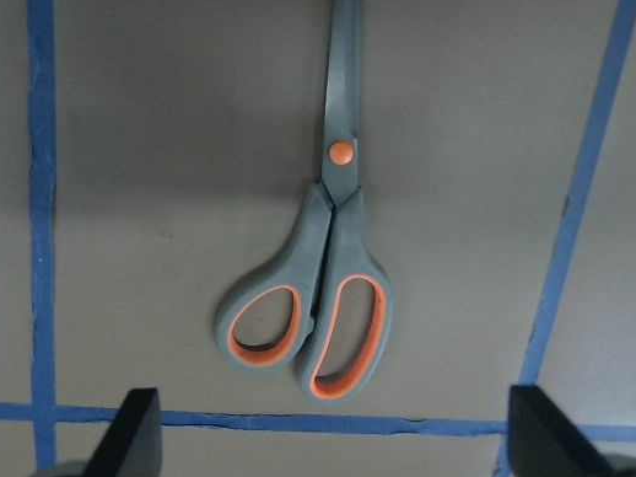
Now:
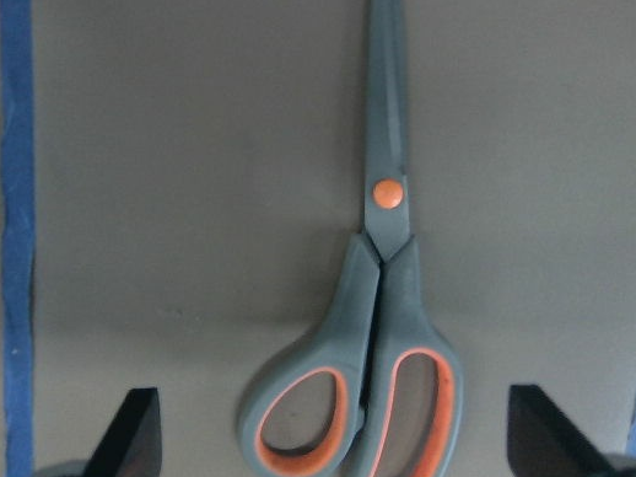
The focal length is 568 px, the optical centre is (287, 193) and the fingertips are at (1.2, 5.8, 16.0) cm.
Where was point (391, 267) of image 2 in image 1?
[341, 211]
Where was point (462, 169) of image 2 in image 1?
[403, 135]
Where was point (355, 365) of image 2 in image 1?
[308, 285]
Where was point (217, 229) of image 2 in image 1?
[203, 173]
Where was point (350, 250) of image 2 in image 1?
[309, 195]
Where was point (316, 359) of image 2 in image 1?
[277, 278]
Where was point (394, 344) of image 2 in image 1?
[340, 271]
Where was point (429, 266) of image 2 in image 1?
[372, 210]
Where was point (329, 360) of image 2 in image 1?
[288, 280]
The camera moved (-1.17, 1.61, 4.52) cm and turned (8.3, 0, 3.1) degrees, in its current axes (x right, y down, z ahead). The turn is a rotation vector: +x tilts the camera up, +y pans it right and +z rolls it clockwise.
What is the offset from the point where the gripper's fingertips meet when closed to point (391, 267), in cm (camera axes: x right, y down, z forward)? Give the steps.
Match in image 1: (341, 211)
Lens distortion: small
Corrected for the turn = (341, 211) rotated by (-8.3, 0, -3.1) degrees = (345, 291)
Shift in x = 345 - 391 = -46 px
Pixels from centre = 345 - 287 = 58 px
Depth = (focal length * move right - pixels from centre * move ahead) / shift = (568 * (-1.17) - 58 * 4.52) / (-46) = (-664.56 - 262.16) / (-46) = -926.72 / (-46) = 20.1 cm
Right of the camera = (x - centre x) * depth / focal length = (391 - 287) * 20.1 / 568 = 3.7 cm
Down from the camera = (y - centre y) * depth / focal length = (267 - 193) * 20.1 / 568 = 2.6 cm
From the fingertips = (right, down, depth) - fingertips = (3.7, 2.6, 20.1) - (1.2, 5.8, 16.0) = (2.5, -3.2, 4.1) cm
Would the fingertips close on that exact spot? no
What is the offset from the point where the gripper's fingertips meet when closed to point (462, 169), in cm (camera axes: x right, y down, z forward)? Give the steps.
Match in image 1: (403, 135)
Lens distortion: small
Corrected for the turn = (403, 135) rotated by (-8.3, 0, -3.1) degrees = (401, 211)
Shift in x = 401 - 462 = -61 px
Pixels from centre = 401 - 287 = 114 px
Depth = (focal length * move right - pixels from centre * move ahead) / shift = (568 * (-1.17) - 114 * 4.52) / (-61) = (-664.56 - 515.28) / (-61) = -1179.84 / (-61) = 19.3 cm
Right of the camera = (x - centre x) * depth / focal length = (462 - 287) * 19.3 / 568 = 5.9 cm
Down from the camera = (y - centre y) * depth / focal length = (169 - 193) * 19.3 / 568 = -0.8 cm
From the fingertips = (right, down, depth) - fingertips = (5.9, -0.8, 19.3) - (1.2, 5.8, 16.0) = (4.7, -6.6, 3.3) cm
Would the fingertips close on that exact spot? no
